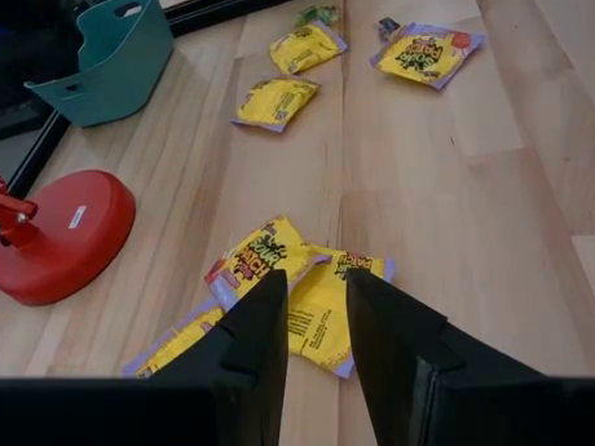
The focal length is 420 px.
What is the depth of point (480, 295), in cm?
24.6
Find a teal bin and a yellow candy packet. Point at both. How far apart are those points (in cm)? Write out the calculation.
Teal bin: pixel (102, 95), depth ~ 50.3 cm
Yellow candy packet: pixel (309, 45), depth ~ 47.0 cm
Offset in the image plane ~ 25.1 cm
Depth offset = 50.3 - 47.0 = 3.3 cm
Straight-line distance = sqrt(offset in the image plane**2 + depth offset**2) = sqrt(25.1**2 + 3.3**2) = 25.3 cm
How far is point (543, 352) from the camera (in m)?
0.22
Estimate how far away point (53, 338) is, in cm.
34.3
